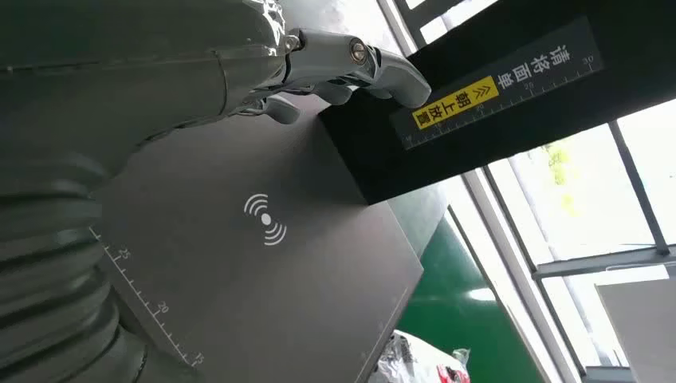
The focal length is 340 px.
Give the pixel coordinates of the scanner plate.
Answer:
(264,272)

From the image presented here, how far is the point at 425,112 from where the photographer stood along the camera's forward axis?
0.367m
